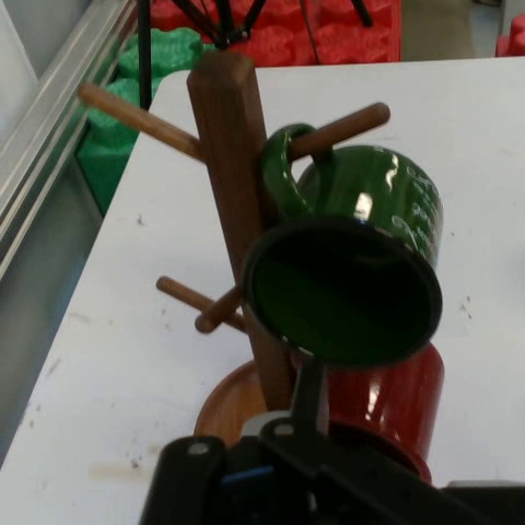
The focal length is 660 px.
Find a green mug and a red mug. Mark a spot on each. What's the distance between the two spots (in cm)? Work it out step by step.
Green mug: at (360, 263), depth ≈ 36.1 cm
Red mug: at (382, 399), depth ≈ 37.3 cm
Offset across the image ≈ 7.8 cm
Depth offset = 37.3 - 36.1 = 1.2 cm
Total distance = √(offset across the image² + depth offset²) = √(7.8² + 1.2²) = 7.9 cm
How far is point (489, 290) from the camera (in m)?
0.591
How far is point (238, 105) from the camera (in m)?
0.263
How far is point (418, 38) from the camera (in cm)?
210.0
